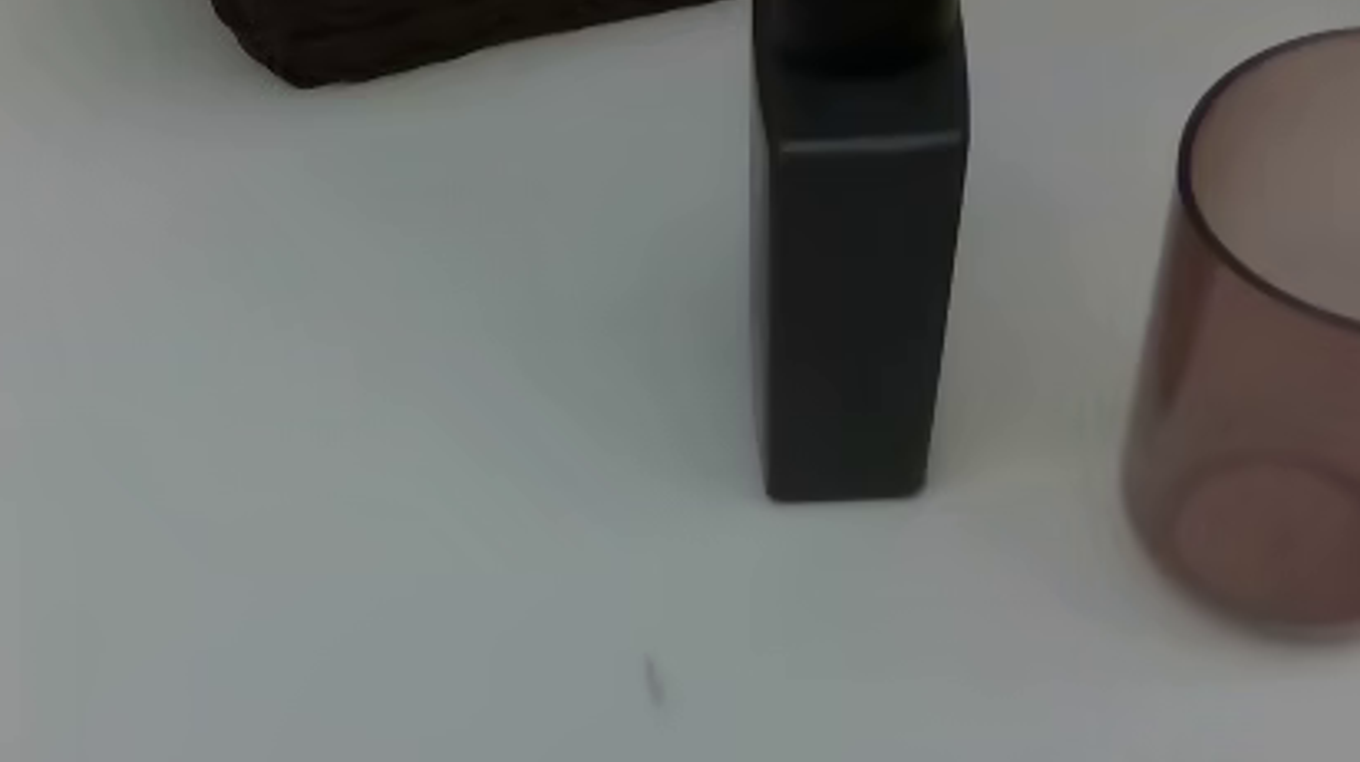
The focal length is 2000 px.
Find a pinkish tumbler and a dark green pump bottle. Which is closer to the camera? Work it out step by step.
Pinkish tumbler: at (1312, 341), depth ≈ 31.6 cm
Dark green pump bottle: at (866, 222), depth ≈ 35.6 cm
Depths: 31.6 < 35.6
Answer: pinkish tumbler
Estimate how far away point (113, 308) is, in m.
0.48
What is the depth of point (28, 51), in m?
0.54
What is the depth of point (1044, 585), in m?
0.41
